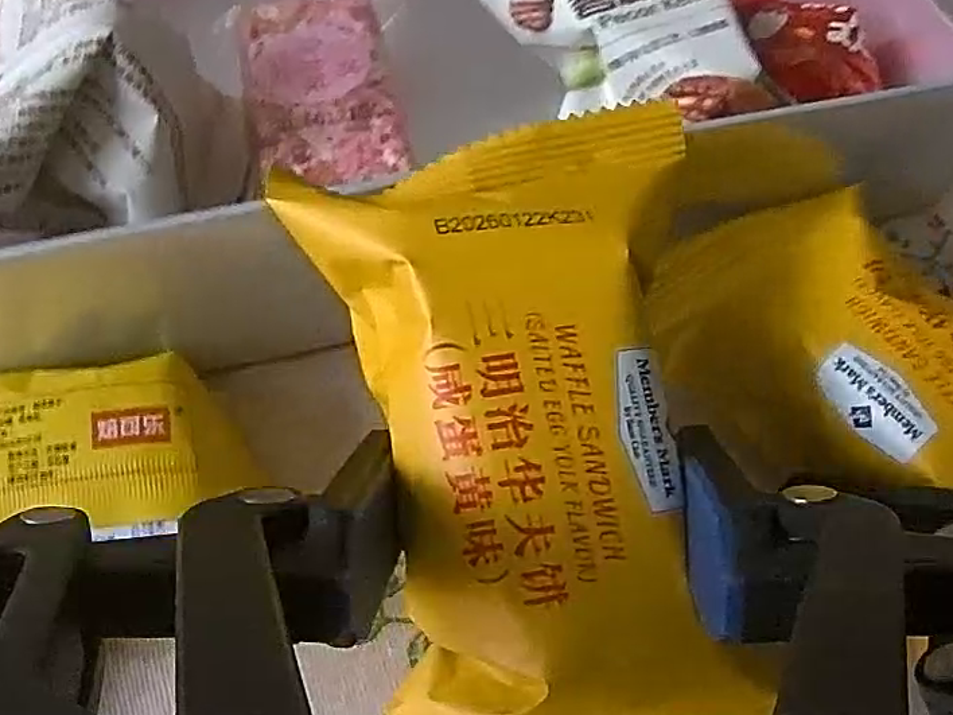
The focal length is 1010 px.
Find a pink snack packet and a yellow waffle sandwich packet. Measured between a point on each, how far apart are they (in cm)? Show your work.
Pink snack packet: at (323, 115), depth: about 21.8 cm
Yellow waffle sandwich packet: at (487, 286), depth: about 14.4 cm
Gap across the image: about 5.2 cm
Depth gap = 21.8 - 14.4 = 7.4 cm
Total distance = sqrt(gap across the image^2 + depth gap^2) = sqrt(5.2^2 + 7.4^2) = 9.0 cm
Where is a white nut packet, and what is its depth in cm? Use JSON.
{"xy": [90, 121], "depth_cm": 18.6}
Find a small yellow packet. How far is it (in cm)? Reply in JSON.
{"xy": [128, 443], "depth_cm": 16.3}
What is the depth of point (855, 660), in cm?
6.9
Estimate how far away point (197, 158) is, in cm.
20.3
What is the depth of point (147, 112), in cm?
18.8
